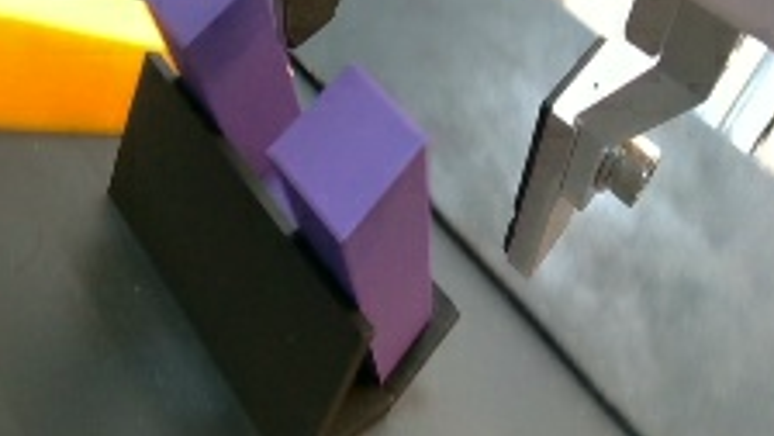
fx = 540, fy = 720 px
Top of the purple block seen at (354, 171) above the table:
0.091 m
